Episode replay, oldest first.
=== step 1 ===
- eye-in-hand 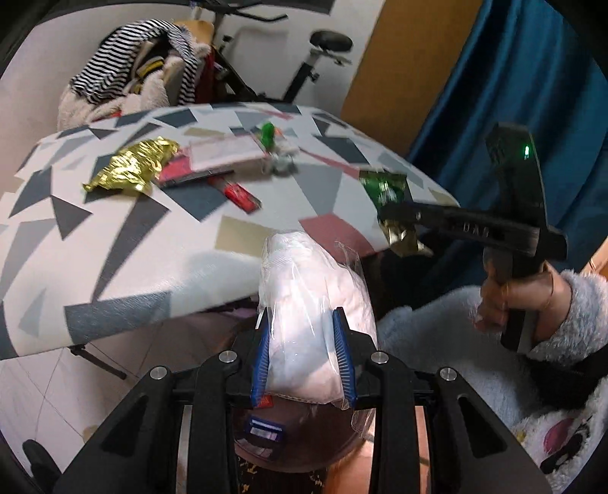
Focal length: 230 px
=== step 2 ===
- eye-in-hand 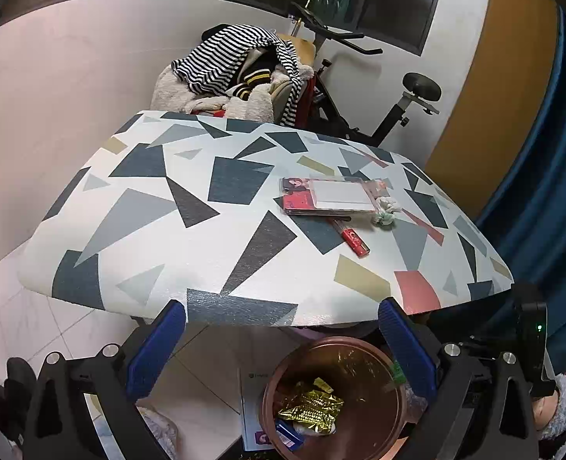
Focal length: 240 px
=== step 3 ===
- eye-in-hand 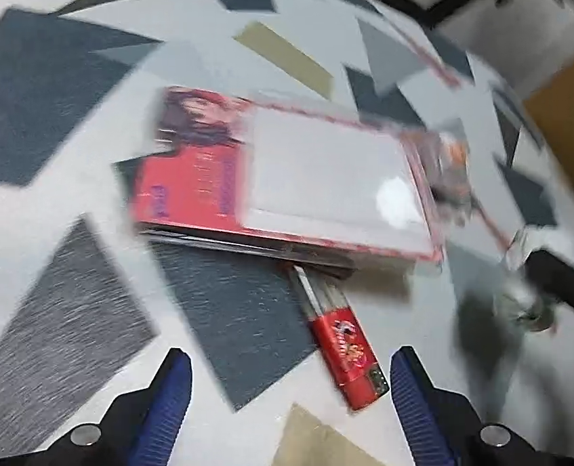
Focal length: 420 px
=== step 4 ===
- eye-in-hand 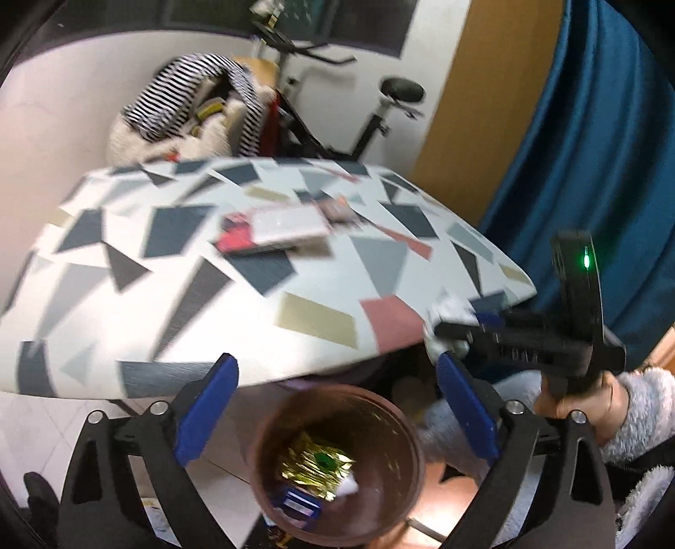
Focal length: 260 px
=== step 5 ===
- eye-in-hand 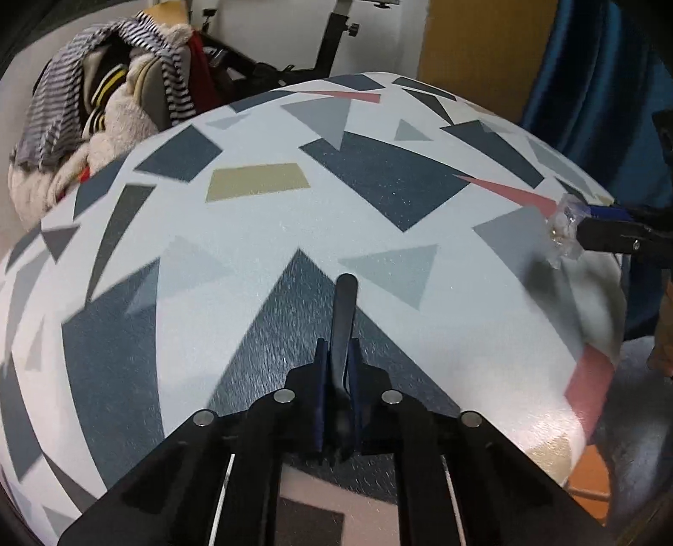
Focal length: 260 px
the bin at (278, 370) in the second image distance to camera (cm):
33
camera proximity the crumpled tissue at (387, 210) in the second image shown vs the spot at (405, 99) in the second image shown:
crumpled tissue at (387, 210) in the second image shown
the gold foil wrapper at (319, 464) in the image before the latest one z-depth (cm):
42
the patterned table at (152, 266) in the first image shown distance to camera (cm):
19
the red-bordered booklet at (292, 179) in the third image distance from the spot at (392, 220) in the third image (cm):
6
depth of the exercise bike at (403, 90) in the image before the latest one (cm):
83
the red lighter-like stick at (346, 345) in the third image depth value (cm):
19
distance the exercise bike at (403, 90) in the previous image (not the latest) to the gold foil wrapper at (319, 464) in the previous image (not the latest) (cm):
125
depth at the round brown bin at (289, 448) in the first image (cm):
35
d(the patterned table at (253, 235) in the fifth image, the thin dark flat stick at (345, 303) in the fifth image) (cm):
8
